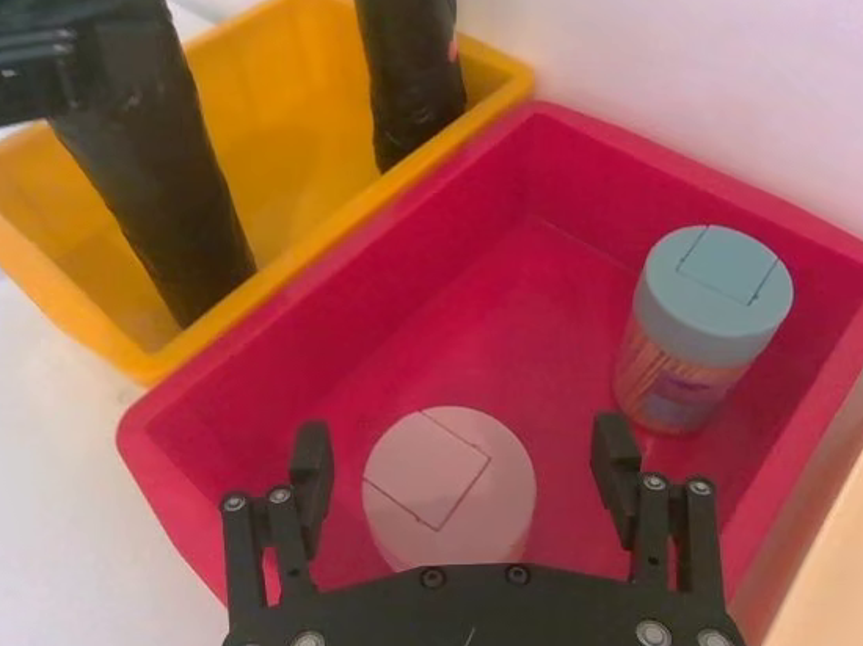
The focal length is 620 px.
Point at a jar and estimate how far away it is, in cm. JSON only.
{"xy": [449, 497], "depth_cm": 17.0}
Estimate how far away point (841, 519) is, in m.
0.243
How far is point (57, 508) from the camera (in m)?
0.268
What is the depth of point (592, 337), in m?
0.296
